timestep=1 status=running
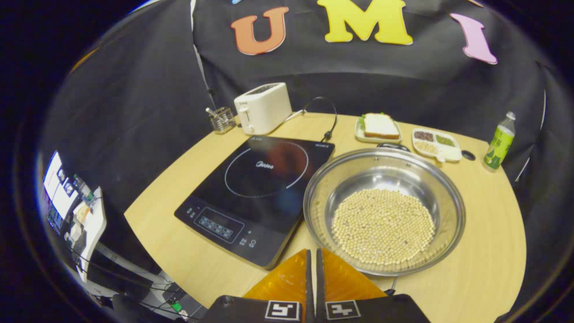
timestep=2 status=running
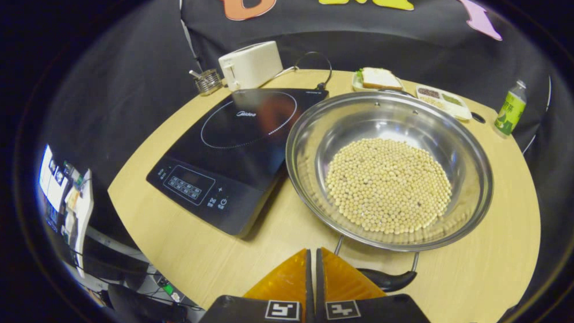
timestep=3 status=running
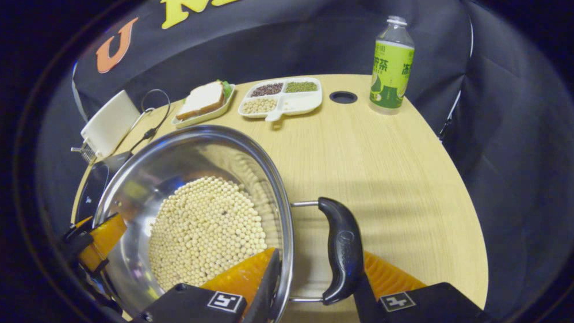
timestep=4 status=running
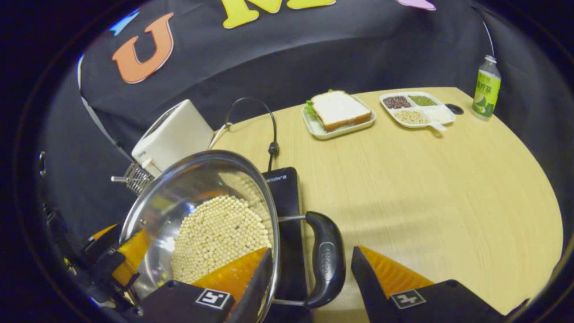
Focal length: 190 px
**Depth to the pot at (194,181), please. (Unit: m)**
Roughly 0.260 m.

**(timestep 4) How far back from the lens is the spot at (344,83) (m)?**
Roughly 0.556 m.

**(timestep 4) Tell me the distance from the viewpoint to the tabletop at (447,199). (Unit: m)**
Roughly 0.192 m.

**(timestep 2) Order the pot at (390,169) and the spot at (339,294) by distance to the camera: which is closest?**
The spot at (339,294).

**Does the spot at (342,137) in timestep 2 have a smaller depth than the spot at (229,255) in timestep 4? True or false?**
False.

